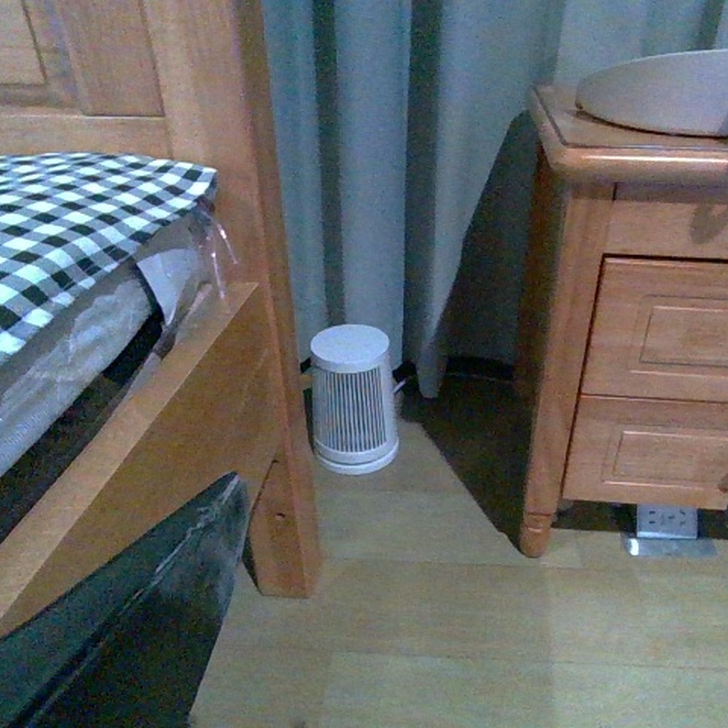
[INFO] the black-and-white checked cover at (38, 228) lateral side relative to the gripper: left
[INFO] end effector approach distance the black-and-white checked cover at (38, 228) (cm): 22.2
